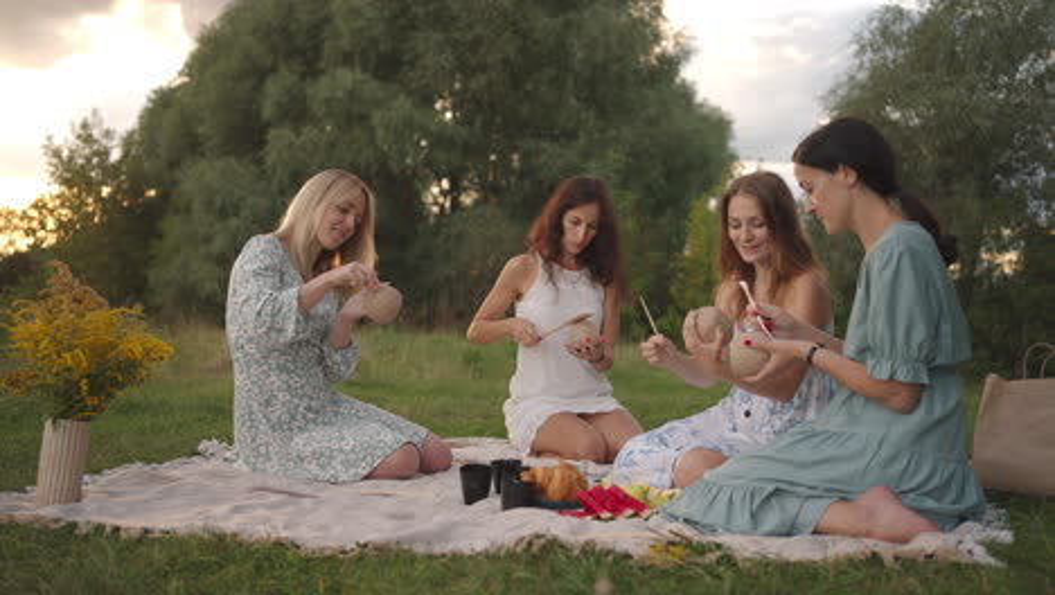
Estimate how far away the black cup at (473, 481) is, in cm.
439.1
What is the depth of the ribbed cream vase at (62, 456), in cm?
422.3
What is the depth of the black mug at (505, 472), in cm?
443.8
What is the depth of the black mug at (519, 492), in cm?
414.5
